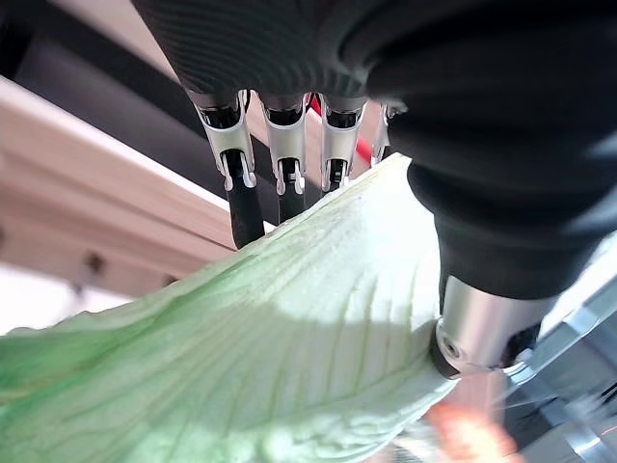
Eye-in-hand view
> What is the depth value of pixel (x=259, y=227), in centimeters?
15.2
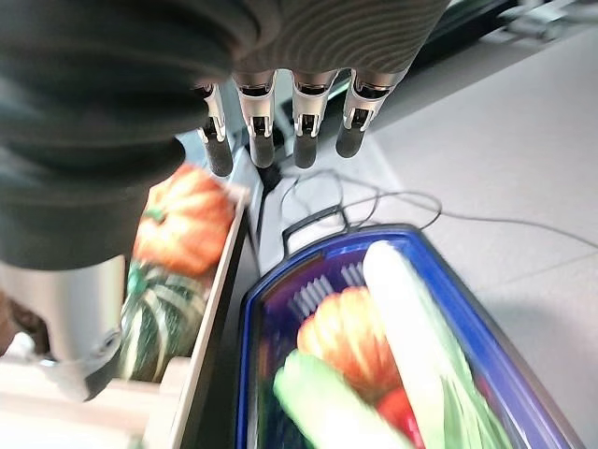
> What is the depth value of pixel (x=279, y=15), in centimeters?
6.8
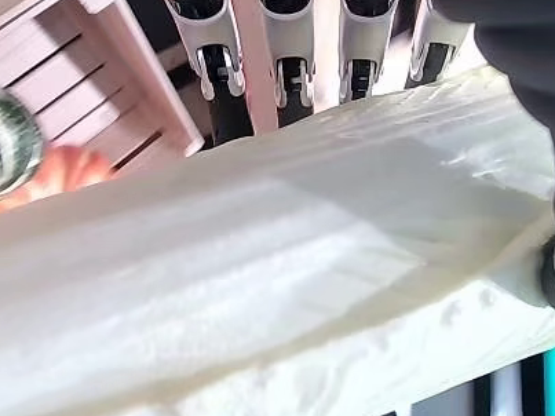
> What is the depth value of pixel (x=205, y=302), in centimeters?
10.2
